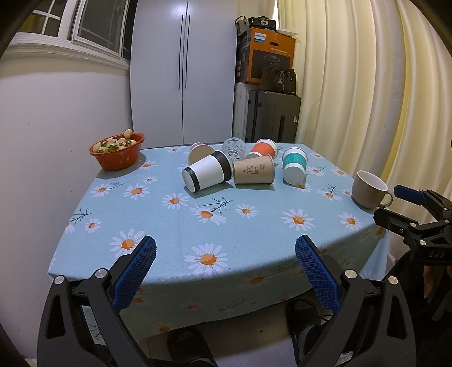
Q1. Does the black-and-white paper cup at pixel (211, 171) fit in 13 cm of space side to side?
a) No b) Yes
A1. b) Yes

